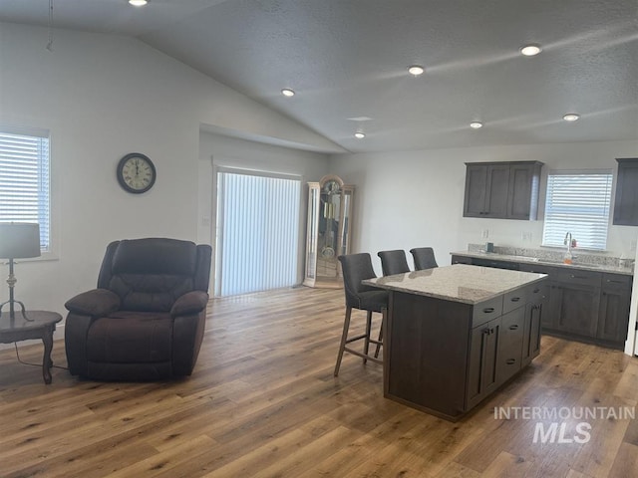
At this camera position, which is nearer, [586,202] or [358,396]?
[358,396]

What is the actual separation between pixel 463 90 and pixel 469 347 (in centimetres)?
283

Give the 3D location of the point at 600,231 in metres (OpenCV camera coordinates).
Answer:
(3.42, -0.09, 5.50)

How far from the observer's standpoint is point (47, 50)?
4.12m

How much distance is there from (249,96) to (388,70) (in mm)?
2060

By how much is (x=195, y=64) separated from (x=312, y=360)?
3.47m

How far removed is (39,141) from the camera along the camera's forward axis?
4.20 metres

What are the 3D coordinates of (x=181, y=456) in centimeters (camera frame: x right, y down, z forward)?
(-75, 120, 249)

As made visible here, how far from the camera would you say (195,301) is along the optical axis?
3.60 meters

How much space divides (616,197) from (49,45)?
19.1 ft

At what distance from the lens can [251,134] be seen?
605 cm

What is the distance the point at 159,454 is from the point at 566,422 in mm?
2643

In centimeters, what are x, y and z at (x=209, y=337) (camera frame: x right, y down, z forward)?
(-112, 101, 464)

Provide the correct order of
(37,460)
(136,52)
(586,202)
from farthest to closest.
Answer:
(586,202)
(136,52)
(37,460)

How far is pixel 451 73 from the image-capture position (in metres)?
4.27

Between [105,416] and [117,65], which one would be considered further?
[117,65]

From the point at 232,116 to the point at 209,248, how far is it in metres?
2.16

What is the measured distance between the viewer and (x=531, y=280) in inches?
148

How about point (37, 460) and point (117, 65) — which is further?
point (117, 65)

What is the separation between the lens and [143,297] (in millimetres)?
3979

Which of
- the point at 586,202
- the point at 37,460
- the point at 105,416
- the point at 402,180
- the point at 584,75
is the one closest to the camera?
the point at 37,460

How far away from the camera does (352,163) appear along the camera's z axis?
25.9ft

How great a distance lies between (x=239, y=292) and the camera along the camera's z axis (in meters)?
6.91
